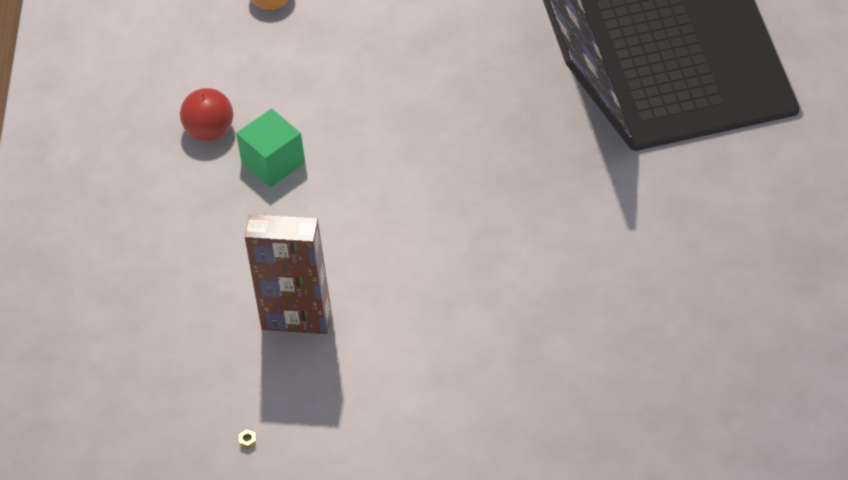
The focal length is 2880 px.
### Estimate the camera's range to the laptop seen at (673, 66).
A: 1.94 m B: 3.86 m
B: 3.86 m

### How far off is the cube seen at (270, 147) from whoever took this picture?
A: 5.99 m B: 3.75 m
B: 3.75 m

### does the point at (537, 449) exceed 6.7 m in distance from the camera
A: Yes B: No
B: No

